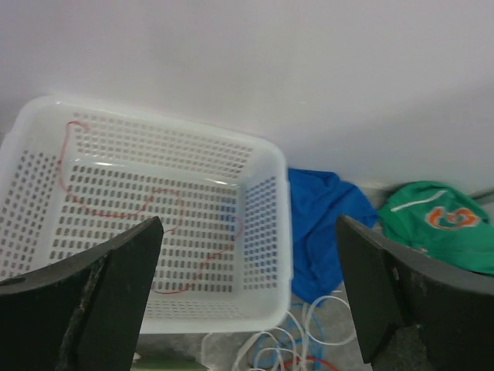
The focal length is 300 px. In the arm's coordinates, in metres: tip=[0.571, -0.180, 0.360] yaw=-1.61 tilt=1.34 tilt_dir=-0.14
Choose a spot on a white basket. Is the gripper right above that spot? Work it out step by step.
White basket: pixel (225, 173)
Spot straight below the gripper: (164, 293)
Gap right in the picture ≈ 0.076 m
Gap up in the picture ≈ 0.191 m
Picture right, in the arm's axes = (cos(yaw), sin(yaw)) = (cos(-1.61), sin(-1.61)) = (-0.039, -0.999)
Picture up, in the arm's axes = (-sin(yaw), cos(yaw)) = (0.999, -0.039)
Move = gap right × picture right + gap up × picture up = 0.076 × (-0.039, -0.999) + 0.191 × (0.999, -0.039) = (0.188, -0.083) m
Target = tip + move = (0.571, -0.180) + (0.188, -0.083) = (0.759, -0.263) m
Length of the move = √(0.188² + (-0.083)²) = 0.206 m
Lined up (within 0.02 m)? 0.206 ≥ 0.02, so no
